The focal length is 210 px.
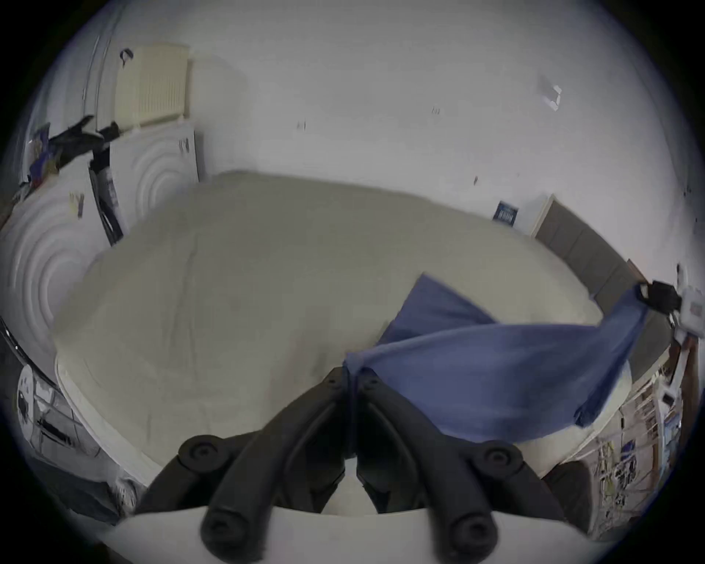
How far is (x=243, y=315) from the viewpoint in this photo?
1.005 ft

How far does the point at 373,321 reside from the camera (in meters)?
0.344

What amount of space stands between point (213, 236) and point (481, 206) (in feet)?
4.340

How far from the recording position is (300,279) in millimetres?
388

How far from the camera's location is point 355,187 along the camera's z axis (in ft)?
3.082

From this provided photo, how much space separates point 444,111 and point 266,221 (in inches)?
38.86

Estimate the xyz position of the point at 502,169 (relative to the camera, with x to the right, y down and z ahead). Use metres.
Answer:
(0.859, -0.653, 0.877)

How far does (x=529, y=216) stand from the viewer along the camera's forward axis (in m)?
1.027

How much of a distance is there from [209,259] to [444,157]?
1120 mm

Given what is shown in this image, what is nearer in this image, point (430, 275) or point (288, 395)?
point (288, 395)

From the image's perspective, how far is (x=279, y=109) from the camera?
763mm

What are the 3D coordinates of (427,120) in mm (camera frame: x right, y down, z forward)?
(365, -798, 778)

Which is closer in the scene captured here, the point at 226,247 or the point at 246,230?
the point at 226,247

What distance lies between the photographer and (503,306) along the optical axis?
436 mm

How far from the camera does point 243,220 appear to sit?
1.721 ft

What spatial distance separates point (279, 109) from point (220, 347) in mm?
1103

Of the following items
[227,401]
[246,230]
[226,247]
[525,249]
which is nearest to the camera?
[227,401]

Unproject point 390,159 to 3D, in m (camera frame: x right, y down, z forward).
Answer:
(0.191, -0.628, 0.931)

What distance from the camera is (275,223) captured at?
0.537 metres

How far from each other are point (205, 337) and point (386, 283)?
345 mm

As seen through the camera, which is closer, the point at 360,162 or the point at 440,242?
the point at 440,242

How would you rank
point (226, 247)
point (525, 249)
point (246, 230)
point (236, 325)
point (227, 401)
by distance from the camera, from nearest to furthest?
1. point (227, 401)
2. point (236, 325)
3. point (226, 247)
4. point (246, 230)
5. point (525, 249)

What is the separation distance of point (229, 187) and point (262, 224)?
0.437m
